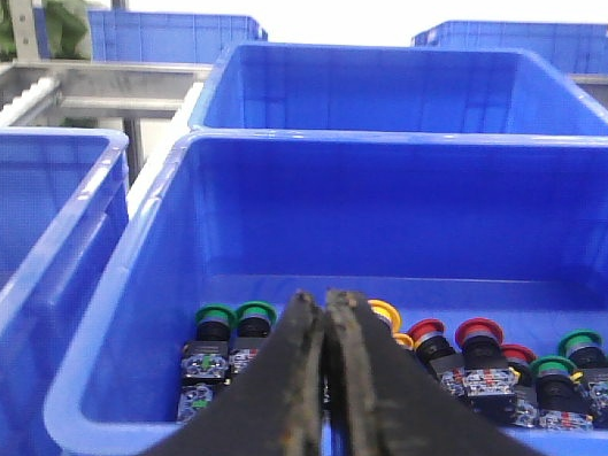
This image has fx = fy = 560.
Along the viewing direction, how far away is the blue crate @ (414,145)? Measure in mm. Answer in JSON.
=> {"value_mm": 505}
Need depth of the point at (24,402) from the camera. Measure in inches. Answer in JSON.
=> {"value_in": 14}
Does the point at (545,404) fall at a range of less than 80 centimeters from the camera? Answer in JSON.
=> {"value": true}
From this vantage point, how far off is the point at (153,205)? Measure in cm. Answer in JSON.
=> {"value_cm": 41}
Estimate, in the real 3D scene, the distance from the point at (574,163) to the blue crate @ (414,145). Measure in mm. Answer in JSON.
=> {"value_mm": 150}
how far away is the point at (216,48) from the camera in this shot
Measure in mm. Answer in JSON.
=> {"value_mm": 1495}
